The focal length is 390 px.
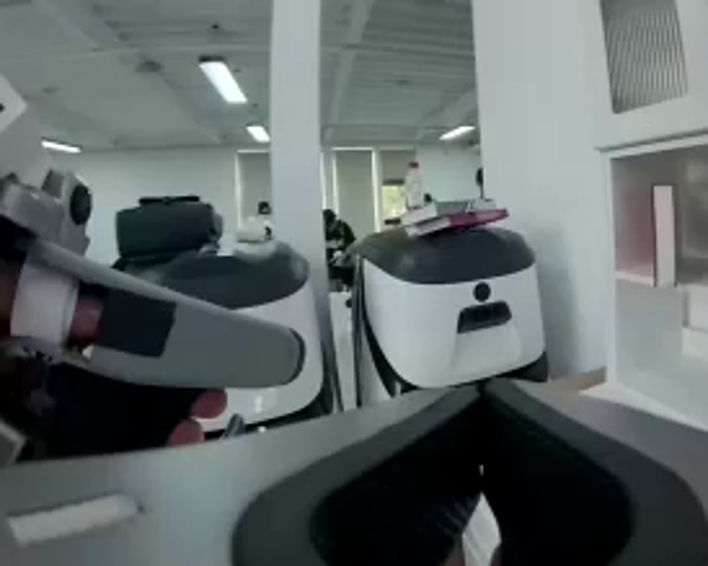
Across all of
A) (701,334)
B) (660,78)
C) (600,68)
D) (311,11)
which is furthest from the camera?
(311,11)

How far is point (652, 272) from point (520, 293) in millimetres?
425

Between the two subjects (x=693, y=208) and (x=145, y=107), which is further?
(x=145, y=107)

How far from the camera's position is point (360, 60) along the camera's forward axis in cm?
274.4

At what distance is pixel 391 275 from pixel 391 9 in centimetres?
177.5

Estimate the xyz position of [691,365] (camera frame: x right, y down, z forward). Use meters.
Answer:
(0.704, 0.224, 0.649)

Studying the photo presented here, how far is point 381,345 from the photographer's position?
3.770 feet

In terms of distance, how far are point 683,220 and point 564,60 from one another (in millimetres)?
722

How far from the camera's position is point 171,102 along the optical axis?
407.7 cm

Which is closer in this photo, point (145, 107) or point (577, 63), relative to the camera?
point (577, 63)

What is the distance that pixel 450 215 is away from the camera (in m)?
0.981

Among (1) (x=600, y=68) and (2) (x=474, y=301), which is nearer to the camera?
(1) (x=600, y=68)

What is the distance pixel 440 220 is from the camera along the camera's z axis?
1.010 meters

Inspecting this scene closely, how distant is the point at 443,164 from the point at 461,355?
10.547 ft

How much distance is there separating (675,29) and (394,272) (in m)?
0.887

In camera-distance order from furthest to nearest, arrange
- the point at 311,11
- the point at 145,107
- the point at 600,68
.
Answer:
the point at 145,107, the point at 311,11, the point at 600,68

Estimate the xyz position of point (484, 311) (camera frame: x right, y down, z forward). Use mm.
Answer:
(340, 84, 1015)

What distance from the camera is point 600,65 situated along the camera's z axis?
0.579m

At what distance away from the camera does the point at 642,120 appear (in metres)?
0.504

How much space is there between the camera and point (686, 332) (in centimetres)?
67.4

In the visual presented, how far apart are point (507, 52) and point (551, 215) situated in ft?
2.496

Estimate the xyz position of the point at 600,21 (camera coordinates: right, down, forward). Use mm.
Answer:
(457, -511, 543)

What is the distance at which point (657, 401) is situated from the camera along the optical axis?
0.589 m
